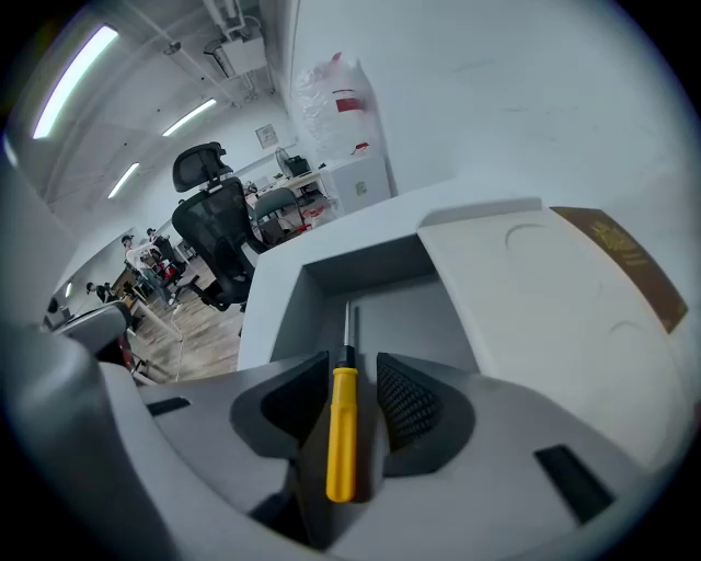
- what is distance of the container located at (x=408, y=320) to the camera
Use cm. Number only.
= 15.2
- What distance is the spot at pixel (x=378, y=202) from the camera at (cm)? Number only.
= 84.4
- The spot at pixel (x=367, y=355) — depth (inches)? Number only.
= 5.5
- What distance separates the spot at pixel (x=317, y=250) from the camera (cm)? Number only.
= 31.4
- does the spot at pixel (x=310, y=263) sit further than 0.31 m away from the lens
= no
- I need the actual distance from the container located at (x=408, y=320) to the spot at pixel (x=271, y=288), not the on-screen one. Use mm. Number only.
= 221
